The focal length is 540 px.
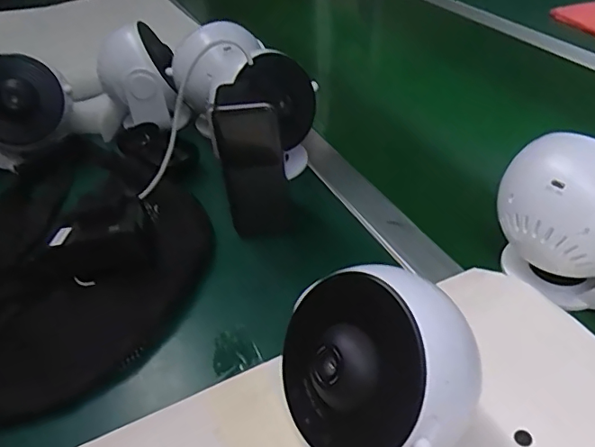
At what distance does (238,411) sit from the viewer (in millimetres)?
360

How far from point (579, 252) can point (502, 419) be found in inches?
4.88

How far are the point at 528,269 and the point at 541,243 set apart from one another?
2.65 inches

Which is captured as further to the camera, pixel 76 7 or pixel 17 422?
pixel 76 7

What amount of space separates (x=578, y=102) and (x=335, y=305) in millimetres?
1362

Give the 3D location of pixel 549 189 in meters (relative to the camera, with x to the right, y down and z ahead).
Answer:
(0.171, -0.023, 0.365)

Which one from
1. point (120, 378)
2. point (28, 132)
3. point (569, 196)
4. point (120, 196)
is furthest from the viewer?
point (28, 132)

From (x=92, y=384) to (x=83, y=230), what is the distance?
0.452 feet

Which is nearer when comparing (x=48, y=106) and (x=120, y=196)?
(x=120, y=196)

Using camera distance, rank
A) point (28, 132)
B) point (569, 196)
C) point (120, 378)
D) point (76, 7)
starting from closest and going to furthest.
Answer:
point (569, 196), point (120, 378), point (28, 132), point (76, 7)

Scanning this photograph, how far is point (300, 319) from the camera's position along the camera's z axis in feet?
1.02

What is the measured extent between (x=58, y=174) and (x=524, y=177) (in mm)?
487

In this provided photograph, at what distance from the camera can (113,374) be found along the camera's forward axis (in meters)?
0.40

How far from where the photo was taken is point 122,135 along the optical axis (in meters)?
0.64

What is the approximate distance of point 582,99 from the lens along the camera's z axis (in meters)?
1.37

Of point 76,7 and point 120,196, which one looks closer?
point 120,196

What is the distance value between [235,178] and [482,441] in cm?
27.6

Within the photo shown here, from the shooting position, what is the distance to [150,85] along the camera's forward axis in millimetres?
615

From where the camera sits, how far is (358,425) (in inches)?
10.50

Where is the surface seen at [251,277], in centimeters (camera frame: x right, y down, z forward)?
(-3.9, 4.5, 45.1)

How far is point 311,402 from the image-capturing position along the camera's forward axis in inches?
11.40

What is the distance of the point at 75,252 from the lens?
452mm

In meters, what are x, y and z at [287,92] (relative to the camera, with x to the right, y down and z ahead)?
(-0.010, -0.129, 0.530)
